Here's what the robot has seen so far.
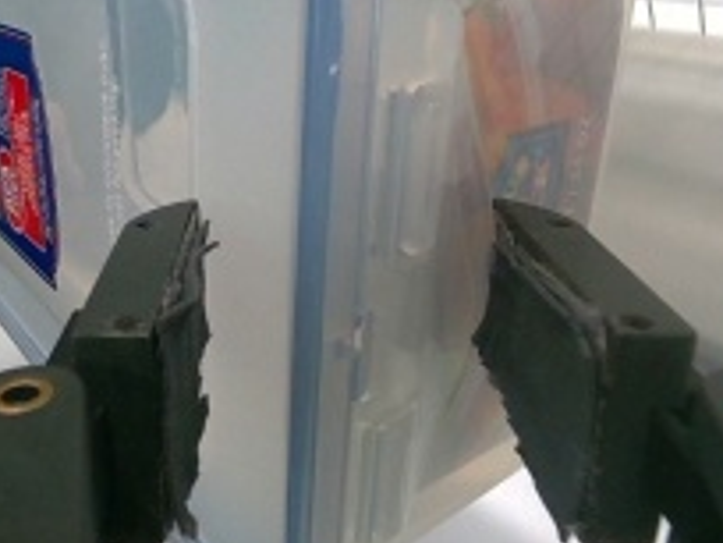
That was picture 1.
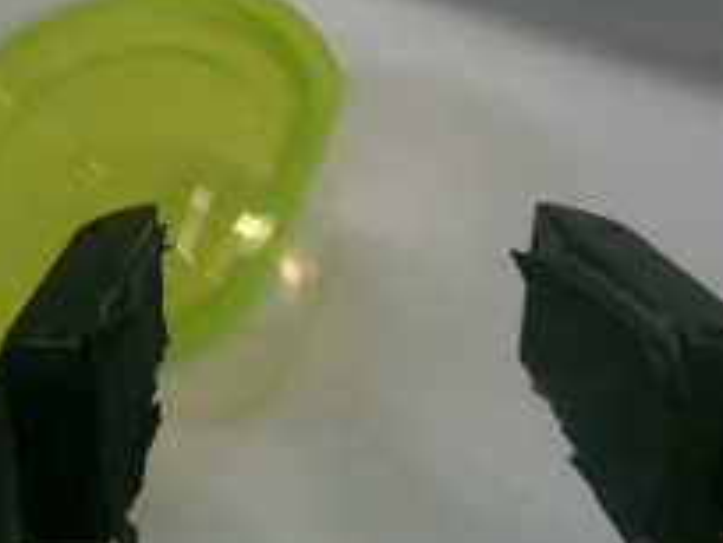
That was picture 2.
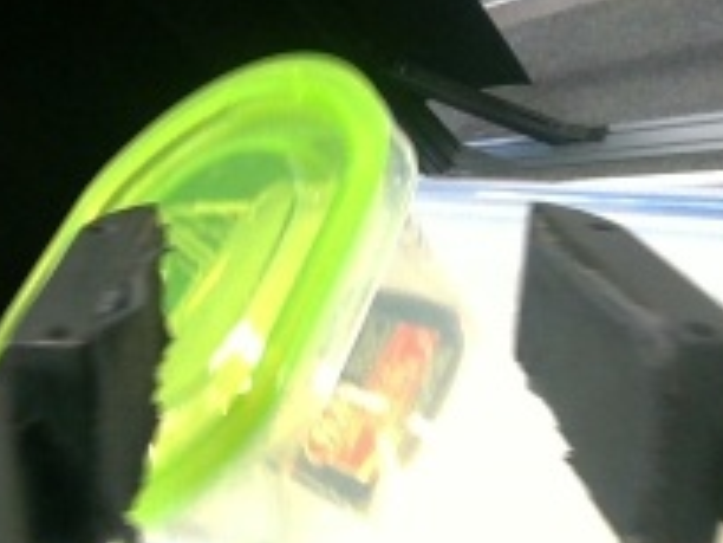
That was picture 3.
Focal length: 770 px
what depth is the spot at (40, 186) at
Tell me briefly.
Roughly 109.1 centimeters.
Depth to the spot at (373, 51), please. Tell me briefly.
The spot at (373, 51) sits about 128.8 centimeters away.
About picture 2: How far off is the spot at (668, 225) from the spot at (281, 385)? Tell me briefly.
My estimate is 9.7 centimeters.
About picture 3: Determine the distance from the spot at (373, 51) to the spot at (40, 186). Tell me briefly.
Best guess: 58.7 centimeters.
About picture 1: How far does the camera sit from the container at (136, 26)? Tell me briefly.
Somewhere near 12.4 centimeters.
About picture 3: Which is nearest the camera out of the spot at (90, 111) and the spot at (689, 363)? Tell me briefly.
The spot at (689, 363) is nearer the lens.
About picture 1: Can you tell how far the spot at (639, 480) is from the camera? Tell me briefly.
About 7.9 centimeters.
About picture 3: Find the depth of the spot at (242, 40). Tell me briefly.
Its depth is about 119.3 centimeters.
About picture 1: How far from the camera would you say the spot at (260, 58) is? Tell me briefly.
The spot at (260, 58) sits about 9.0 centimeters away.
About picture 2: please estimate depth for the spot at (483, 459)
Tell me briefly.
It's roughly 16.9 centimeters from the lens.
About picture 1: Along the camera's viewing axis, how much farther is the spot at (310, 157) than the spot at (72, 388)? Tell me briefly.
My estimate is 2.0 centimeters.
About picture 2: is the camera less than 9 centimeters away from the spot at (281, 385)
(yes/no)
No.
